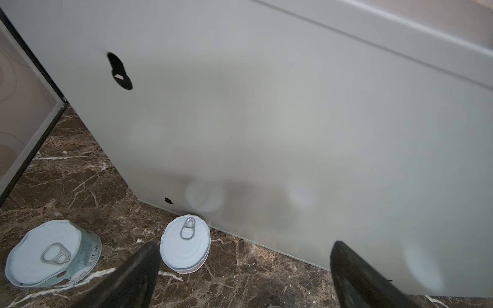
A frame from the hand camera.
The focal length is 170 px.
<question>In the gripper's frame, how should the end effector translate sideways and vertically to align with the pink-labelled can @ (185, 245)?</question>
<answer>left by 0.09 meters, then down by 0.15 meters</answer>
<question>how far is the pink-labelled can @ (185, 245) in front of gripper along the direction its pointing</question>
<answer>0.12 meters</answer>
